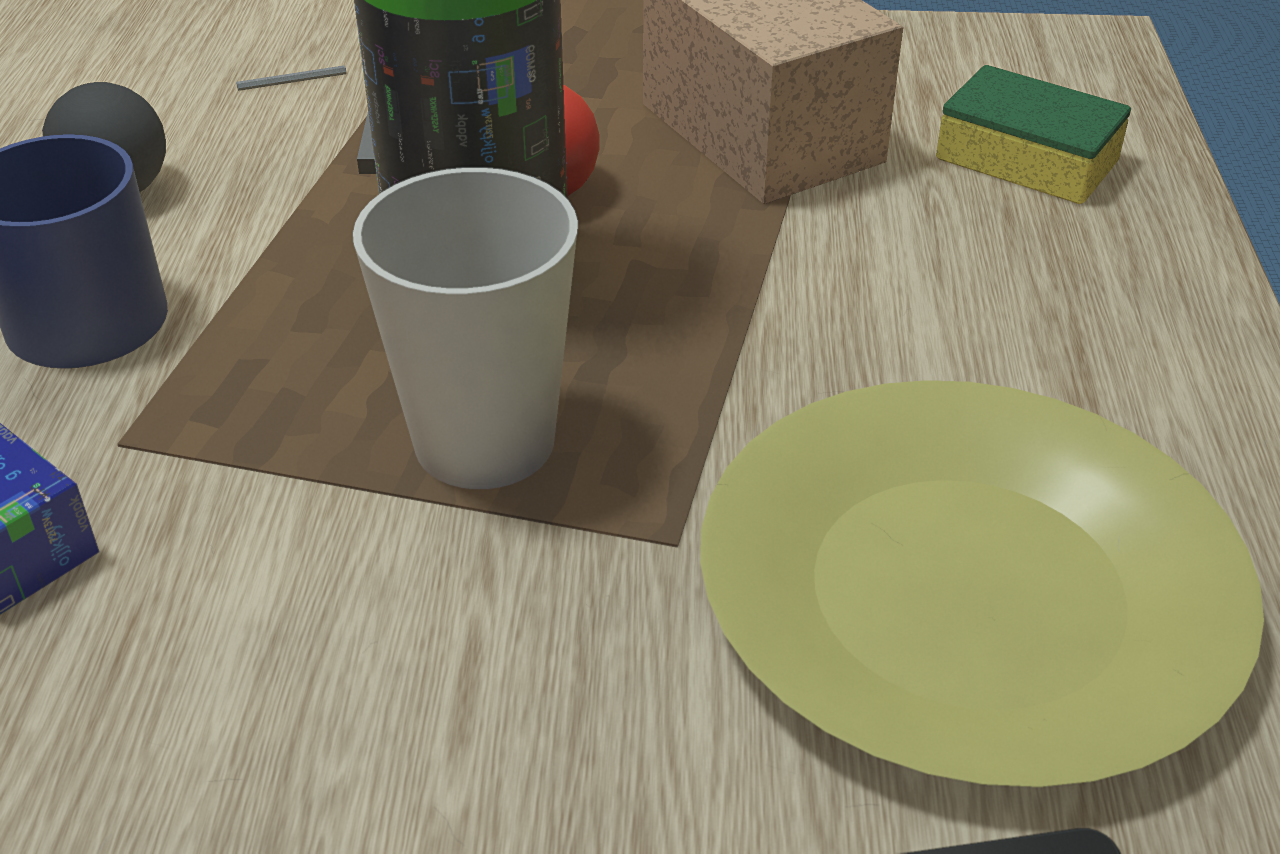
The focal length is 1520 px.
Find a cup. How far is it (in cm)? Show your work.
Location: (476, 338)
Opposite edges: (447, 170), (535, 470)
Apparent size = sqrt((535 - 447)**2 + (470 - 170)**2) = 313 px
Physical size ~ 12.8 cm
Distance from the camera = focal length * physical size / apparent size = 1520 * 12.8 / 313 = 62.2 cm
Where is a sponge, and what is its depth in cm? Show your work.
Location: (1032, 133)
Opposite edges: (943, 108), (1118, 158)
Apparent size = sqrt((1118 - 943)**2 + (158 - 108)**2) = 182 px
Physical size ~ 9.7 cm
Distance from the camera = focal length * physical size / apparent size = 1520 * 9.7 / 182 = 81.0 cm
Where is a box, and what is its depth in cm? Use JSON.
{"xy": [774, 86], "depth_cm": 74.9}
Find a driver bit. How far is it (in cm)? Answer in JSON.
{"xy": [291, 78], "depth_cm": 89.2}
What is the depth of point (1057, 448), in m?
0.634
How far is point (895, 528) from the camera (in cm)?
61.2
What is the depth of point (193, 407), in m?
0.671
